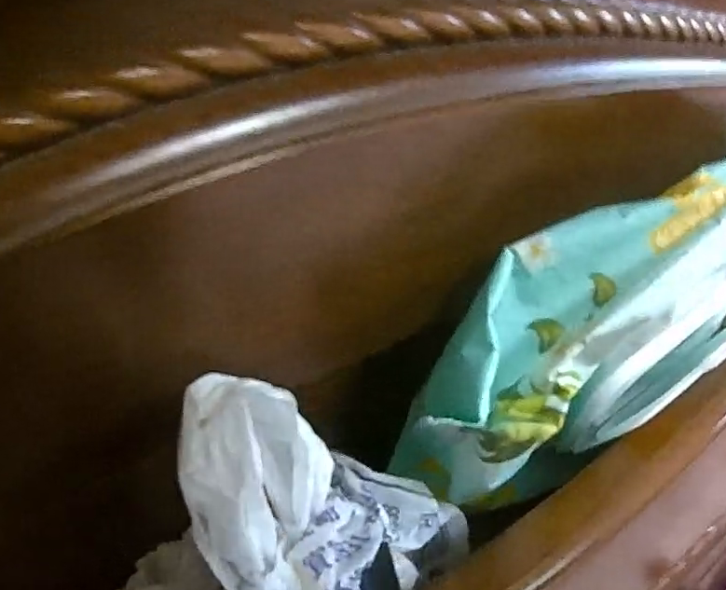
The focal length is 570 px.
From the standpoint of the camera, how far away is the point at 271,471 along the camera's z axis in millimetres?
99

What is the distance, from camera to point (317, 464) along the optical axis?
106 millimetres

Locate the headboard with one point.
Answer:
[147,80]

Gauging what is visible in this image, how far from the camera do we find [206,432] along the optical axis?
3.93 inches

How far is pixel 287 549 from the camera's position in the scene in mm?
97

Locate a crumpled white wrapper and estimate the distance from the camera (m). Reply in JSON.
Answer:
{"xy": [282, 509], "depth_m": 0.098}

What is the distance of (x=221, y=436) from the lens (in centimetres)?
9.9

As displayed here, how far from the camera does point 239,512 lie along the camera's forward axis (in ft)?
0.30

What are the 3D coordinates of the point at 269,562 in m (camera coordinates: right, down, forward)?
(-0.016, 0.047, 0.091)

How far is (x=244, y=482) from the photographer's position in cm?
9.4

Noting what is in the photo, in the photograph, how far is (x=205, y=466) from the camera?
3.82 inches

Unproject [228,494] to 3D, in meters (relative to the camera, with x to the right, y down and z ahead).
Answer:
(-0.024, 0.035, 0.094)
